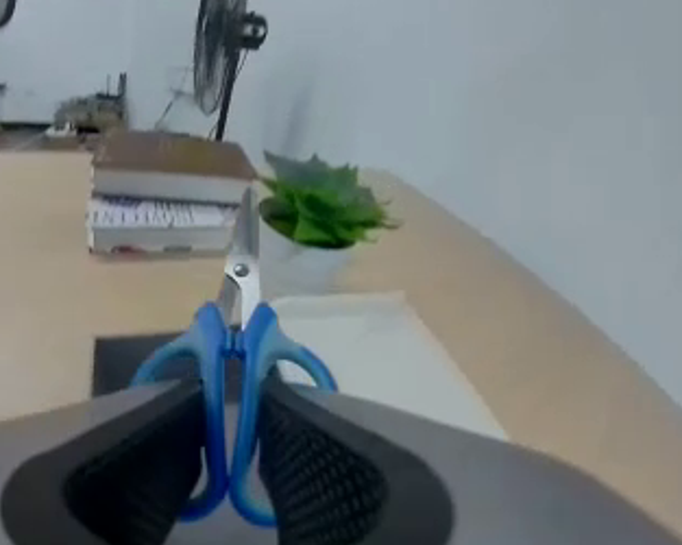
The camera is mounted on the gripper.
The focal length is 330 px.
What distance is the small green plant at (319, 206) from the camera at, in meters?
Its depth is about 0.309 m.
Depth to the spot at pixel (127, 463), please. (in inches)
Approximately 2.4 in.
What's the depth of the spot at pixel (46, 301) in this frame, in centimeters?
That's 22.5 cm.
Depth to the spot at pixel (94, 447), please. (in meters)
The depth is 0.055 m.
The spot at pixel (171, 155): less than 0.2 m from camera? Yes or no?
No.
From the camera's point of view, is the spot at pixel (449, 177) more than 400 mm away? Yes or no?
Yes.
